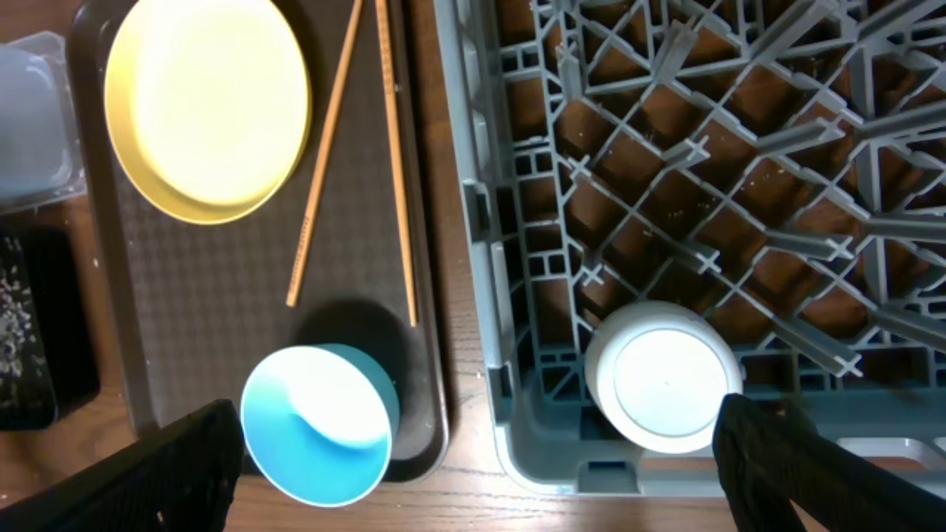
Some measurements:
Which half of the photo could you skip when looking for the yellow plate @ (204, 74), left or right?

Right

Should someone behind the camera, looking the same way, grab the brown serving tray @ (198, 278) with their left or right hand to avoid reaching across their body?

Left

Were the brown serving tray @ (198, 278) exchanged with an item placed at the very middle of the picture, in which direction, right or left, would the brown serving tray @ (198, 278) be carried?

Right

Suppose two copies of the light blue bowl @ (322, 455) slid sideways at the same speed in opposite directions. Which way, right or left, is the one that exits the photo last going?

Right

